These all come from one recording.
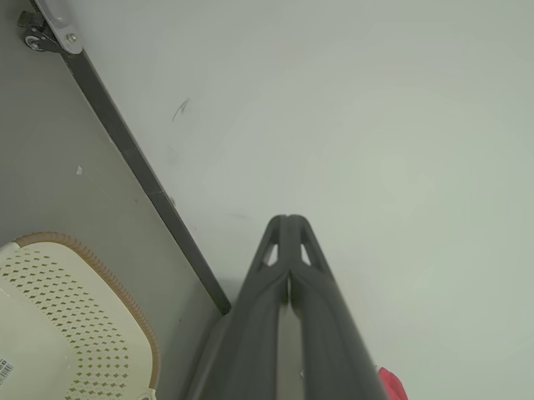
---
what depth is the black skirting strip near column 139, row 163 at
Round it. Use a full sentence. The black skirting strip near column 139, row 163 is at a depth of 68 centimeters.
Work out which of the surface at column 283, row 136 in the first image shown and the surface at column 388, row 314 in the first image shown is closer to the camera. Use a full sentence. Looking at the surface at column 283, row 136 in the first image shown and the surface at column 388, row 314 in the first image shown, what sits nearer the lens is the surface at column 283, row 136 in the first image shown.
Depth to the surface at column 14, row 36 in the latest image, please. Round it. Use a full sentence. The depth of the surface at column 14, row 36 in the latest image is 48 centimeters.
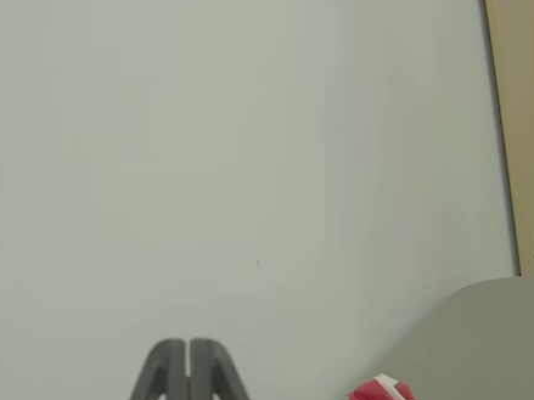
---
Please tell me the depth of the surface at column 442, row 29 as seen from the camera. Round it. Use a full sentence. The surface at column 442, row 29 is at a depth of 152 centimeters.
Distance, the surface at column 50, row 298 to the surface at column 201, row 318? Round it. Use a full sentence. The straight-line distance between the surface at column 50, row 298 and the surface at column 201, row 318 is 22 centimeters.
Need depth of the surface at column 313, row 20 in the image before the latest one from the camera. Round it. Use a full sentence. Relative to the camera, the surface at column 313, row 20 in the image before the latest one sits at a depth of 45 centimeters.
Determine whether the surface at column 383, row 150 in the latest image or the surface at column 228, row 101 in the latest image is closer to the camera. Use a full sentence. The surface at column 383, row 150 in the latest image and the surface at column 228, row 101 in the latest image differ in depth, and the closer of them is the surface at column 228, row 101 in the latest image.
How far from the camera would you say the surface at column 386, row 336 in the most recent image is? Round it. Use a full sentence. The z-distance from the camera to the surface at column 386, row 336 in the most recent image is 114 centimeters.
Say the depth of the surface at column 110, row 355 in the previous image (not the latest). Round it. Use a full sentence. Along the camera's viewing axis, the surface at column 110, row 355 in the previous image (not the latest) is 48 centimeters out.
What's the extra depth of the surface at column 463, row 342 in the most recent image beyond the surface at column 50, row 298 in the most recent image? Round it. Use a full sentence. Seen from the camera, the surface at column 463, row 342 in the most recent image lies further off than the surface at column 50, row 298 in the most recent image by about 50 centimeters.
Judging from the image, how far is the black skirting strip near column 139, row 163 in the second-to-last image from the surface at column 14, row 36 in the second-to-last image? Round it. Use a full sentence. As the crow flies, the black skirting strip near column 139, row 163 in the second-to-last image to the surface at column 14, row 36 in the second-to-last image is 29 centimeters.
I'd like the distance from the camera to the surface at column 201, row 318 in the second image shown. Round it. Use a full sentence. Seen from the camera, the surface at column 201, row 318 in the second image shown lies at a depth of 73 centimeters.
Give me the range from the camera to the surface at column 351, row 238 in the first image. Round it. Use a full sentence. Measured from the camera, the surface at column 351, row 238 in the first image is 71 centimeters away.
